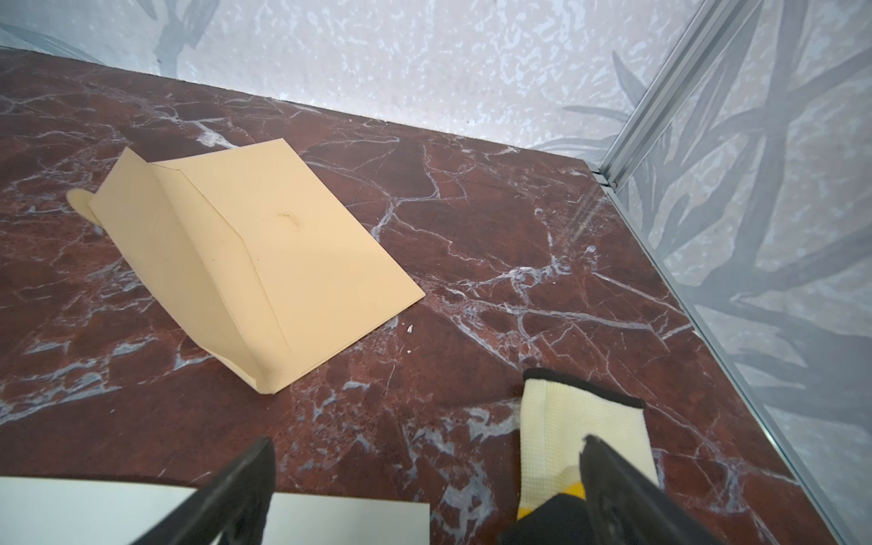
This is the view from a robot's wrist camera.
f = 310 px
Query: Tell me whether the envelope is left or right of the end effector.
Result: Left
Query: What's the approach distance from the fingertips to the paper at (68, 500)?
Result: 8 millimetres
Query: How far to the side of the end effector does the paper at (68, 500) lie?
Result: Left by 144 millimetres
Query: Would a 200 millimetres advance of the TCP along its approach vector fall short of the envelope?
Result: No
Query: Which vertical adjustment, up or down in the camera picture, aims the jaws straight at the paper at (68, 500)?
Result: Down
